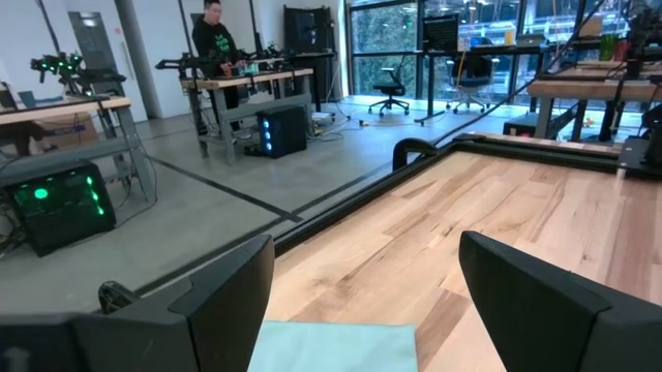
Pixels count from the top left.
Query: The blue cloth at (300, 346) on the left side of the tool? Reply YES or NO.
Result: YES
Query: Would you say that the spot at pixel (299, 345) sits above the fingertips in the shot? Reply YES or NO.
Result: NO.
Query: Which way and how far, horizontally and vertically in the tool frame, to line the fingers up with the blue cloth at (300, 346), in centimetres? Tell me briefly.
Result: Shift 4.1 centimetres left and 17.8 centimetres down.
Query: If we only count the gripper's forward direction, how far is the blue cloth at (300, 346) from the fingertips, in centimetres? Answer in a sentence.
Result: Along the gripper's pointing direction, the blue cloth at (300, 346) lies ahead of the fingertips by 13.4 centimetres.
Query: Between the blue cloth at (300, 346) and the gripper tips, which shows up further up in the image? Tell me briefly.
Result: In the image, the gripper tips appear further up.
